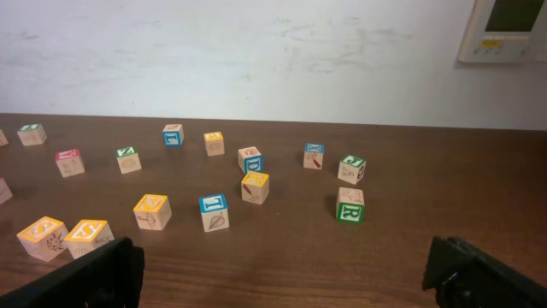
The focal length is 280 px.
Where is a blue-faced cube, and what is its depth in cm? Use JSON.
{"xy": [214, 205], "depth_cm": 32.9}
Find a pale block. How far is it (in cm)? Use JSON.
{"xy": [90, 234], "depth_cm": 28.6}
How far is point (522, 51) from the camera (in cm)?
51.7
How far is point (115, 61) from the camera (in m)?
0.59
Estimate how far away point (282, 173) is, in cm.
44.5
